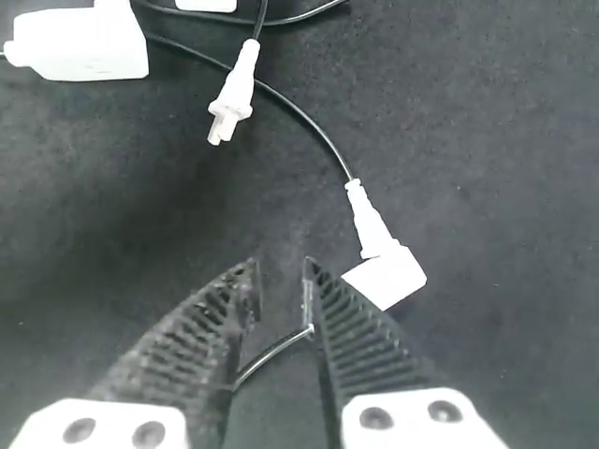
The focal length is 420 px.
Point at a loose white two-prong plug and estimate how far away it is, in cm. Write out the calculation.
Position in the image: (232, 94)
Edges: (211, 143), (257, 61)
Size in the image = sqrt((257 - 211)^2 + (143 - 61)^2) = 94 px
Physical size: about 4.5 cm
Distance from the camera = focal length * physical size / size in the image = 420 * 4.5 / 94 = 20.1 cm
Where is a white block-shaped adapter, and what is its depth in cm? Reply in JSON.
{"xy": [80, 51], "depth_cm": 17.6}
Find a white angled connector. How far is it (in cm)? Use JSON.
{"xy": [384, 275], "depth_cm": 18.9}
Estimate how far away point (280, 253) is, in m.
0.208
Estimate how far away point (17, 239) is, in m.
0.195
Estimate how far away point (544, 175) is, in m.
0.228
